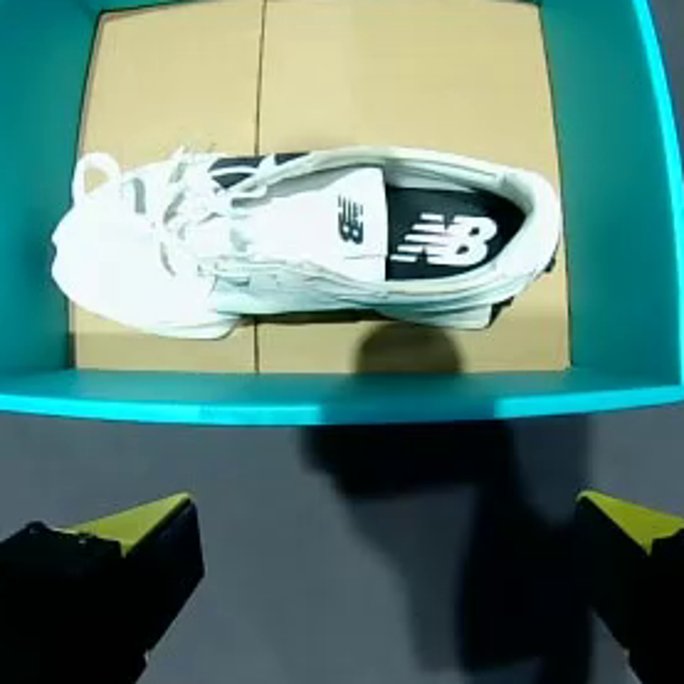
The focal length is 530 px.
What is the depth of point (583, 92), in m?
0.297
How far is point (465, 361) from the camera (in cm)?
34.1
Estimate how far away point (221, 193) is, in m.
0.248
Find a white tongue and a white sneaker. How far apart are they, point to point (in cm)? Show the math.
White tongue: pixel (329, 216), depth ≈ 24.0 cm
White sneaker: pixel (191, 243), depth ≈ 23.8 cm
Difference across the image ≈ 6.8 cm
Depth difference = 24.0 − 23.8 = 0.2 cm
Distance = √(difference across the image² + depth difference²) = √(6.8² + 0.2²) = 6.8 cm
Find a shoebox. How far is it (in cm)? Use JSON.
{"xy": [290, 6], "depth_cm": 33.9}
